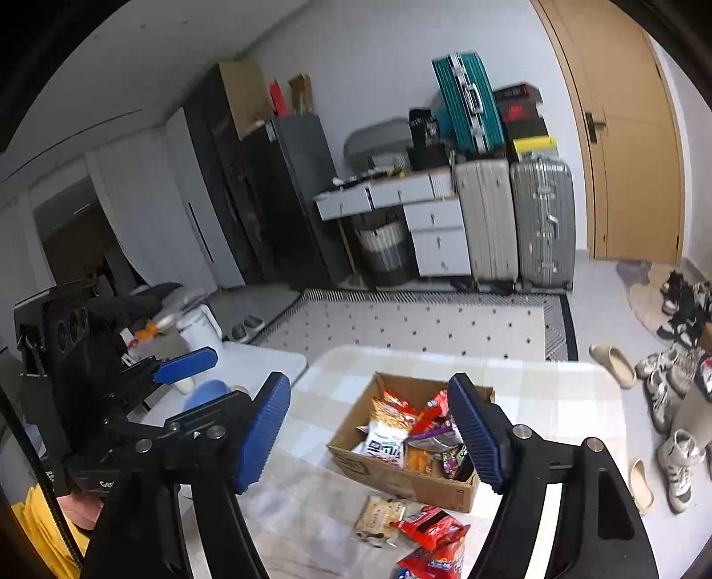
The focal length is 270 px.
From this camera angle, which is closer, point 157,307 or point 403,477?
point 403,477

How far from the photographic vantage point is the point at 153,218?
8.414 feet

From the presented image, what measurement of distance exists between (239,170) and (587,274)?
3.345 metres

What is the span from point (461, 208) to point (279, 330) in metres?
1.717

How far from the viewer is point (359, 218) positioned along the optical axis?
7.291 feet

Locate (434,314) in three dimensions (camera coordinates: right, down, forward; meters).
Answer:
(0.467, 0.044, 1.855)

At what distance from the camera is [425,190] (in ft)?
5.756

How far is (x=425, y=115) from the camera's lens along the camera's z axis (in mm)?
1581

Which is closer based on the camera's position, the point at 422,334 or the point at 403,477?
the point at 403,477

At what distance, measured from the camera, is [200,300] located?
1778 millimetres

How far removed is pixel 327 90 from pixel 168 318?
7.941 ft

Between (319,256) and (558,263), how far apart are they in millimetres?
1978

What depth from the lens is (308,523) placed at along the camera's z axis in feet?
1.121

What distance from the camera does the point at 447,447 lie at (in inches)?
13.74

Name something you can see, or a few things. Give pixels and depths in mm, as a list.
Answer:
- biscuit packet (378, 516): 332 mm
- box (401, 479): 313 mm
- red packets (434, 527): 269 mm
- white jug (200, 324): 1004 mm

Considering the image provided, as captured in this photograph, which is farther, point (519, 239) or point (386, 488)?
point (519, 239)

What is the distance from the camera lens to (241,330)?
2.165 metres

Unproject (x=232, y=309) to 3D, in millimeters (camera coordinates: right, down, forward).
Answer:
(-1500, 11, 2785)
